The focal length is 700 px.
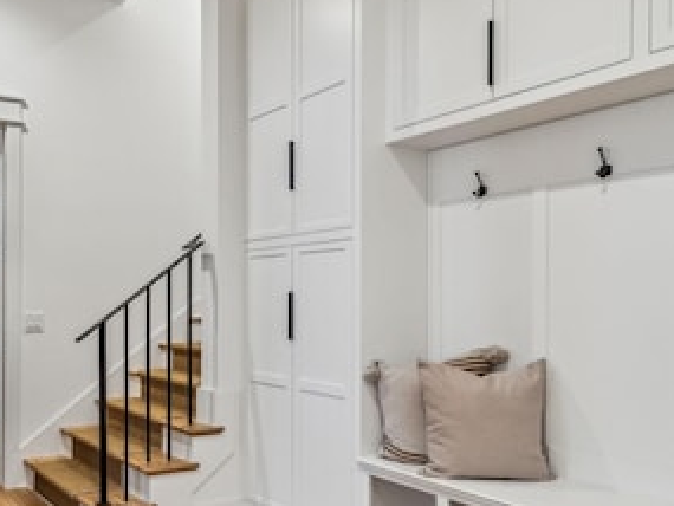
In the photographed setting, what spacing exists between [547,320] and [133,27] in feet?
10.8

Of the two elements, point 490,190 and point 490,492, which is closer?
point 490,492

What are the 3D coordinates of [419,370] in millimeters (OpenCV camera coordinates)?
(296, 455, 2789)

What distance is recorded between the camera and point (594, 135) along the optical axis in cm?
267

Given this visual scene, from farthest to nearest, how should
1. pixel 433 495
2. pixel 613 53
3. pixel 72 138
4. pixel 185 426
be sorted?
1. pixel 72 138
2. pixel 185 426
3. pixel 433 495
4. pixel 613 53

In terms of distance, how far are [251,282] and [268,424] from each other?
699 mm

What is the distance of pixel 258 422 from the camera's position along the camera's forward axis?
3.39 metres

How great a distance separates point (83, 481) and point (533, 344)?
2331 millimetres

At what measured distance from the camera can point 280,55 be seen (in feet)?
11.1

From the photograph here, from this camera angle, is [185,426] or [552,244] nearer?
[552,244]

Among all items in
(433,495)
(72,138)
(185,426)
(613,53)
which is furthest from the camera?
(72,138)

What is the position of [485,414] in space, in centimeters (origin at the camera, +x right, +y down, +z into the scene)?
(50, 58, 260)

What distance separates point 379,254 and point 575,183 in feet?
2.43

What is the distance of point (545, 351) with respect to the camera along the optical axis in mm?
2742

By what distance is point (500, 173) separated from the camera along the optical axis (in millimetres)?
2924

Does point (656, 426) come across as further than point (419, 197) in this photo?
No

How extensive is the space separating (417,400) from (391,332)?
32 centimetres

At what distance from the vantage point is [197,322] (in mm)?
4629

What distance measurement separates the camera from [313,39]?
320 cm

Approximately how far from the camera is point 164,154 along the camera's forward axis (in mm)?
4627

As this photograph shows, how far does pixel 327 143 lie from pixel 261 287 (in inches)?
30.8

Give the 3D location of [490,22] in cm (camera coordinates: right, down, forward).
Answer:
(51, -81, 270)
